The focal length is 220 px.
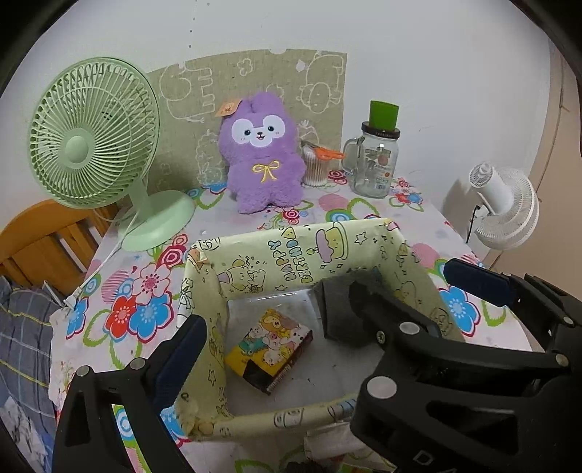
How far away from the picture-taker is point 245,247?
19.4 centimetres

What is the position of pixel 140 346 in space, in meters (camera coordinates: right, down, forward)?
(-0.185, 0.112, 0.208)

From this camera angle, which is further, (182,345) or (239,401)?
(239,401)

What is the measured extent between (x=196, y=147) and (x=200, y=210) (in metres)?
0.142

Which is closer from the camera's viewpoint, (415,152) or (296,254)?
(296,254)

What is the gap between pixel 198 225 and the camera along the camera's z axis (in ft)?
1.192

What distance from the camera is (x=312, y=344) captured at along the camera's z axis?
0.213 m

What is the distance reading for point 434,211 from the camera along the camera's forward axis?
390 mm

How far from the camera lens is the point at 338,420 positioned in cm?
9.5

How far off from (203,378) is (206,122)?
17.13 inches

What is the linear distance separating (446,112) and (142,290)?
0.790m

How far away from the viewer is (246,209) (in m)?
0.369

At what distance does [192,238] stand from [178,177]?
0.639ft

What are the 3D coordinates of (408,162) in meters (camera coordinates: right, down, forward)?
(0.318, -0.253, 0.520)

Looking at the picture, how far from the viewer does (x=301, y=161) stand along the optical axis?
372 mm

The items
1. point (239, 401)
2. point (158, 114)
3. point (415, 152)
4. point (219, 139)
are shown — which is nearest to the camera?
point (239, 401)

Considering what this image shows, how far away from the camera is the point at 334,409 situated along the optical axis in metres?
0.097

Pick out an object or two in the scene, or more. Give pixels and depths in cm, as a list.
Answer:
- cartoon-printed tissue pack [268, 349]: 18.7 cm
